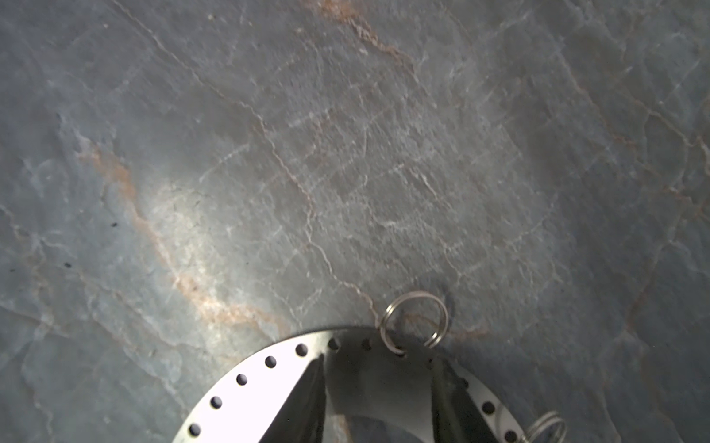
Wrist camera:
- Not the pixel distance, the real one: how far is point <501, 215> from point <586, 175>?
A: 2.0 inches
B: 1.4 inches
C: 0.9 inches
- B
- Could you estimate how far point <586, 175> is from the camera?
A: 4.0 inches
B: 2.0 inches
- A
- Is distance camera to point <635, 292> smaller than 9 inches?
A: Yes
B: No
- A
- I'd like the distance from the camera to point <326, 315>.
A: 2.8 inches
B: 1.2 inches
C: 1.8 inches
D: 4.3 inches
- D
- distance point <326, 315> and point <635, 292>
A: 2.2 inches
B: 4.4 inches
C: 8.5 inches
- B
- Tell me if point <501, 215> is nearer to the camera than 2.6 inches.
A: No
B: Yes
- A
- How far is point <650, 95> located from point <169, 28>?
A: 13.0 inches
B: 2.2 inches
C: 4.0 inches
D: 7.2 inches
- D
